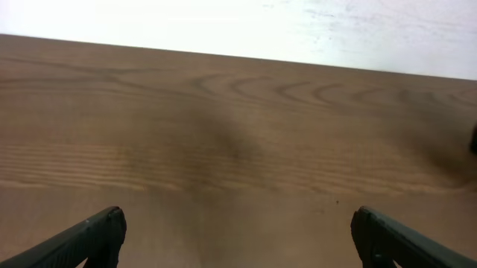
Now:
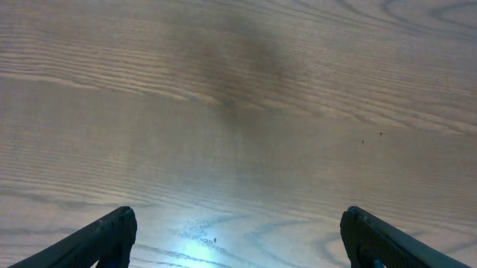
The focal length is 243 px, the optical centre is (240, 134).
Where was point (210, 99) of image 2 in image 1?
[170, 186]
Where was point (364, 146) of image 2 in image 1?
[324, 216]
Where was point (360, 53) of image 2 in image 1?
[304, 132]
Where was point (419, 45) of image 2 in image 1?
[350, 121]
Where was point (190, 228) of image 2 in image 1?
out of view
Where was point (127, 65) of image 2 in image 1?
[85, 160]
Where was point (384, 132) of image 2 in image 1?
[340, 201]
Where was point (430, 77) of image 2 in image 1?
[365, 146]
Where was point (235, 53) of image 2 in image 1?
[192, 141]
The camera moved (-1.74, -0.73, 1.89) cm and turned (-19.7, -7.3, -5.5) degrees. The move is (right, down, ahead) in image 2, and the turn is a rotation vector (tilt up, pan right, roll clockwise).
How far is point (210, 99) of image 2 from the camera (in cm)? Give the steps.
Match in image 1: (170, 186)
Lens distortion: small
Corrected for the turn = (170, 186) rotated by (19.7, 7.3, 5.5) degrees = (203, 96)
Disparity in x = 203 - 210 = -7 px, too small to triangulate
Depth by eye ~ 43.0 cm
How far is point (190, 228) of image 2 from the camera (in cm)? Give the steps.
Match in image 1: out of view, so can't triangulate
Depth by eye ~ 39.2 cm
